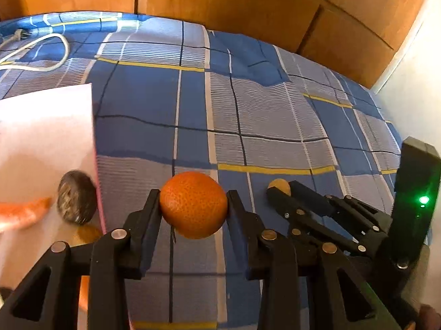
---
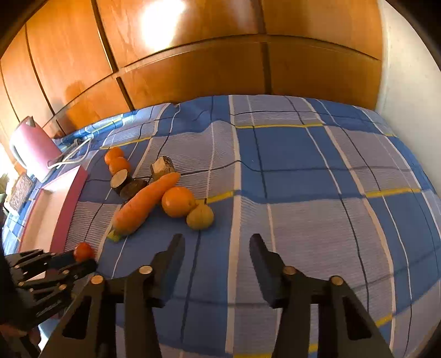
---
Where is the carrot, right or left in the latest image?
left
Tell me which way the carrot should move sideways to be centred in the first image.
right
